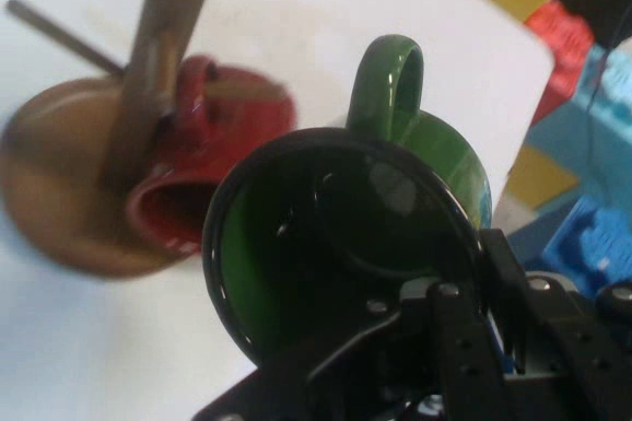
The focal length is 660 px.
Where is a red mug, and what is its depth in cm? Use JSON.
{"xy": [220, 123], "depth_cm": 36.5}
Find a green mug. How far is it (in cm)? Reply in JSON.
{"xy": [329, 230], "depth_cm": 23.3}
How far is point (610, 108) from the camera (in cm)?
111.1
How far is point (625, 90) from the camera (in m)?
1.116
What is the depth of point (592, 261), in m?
0.910
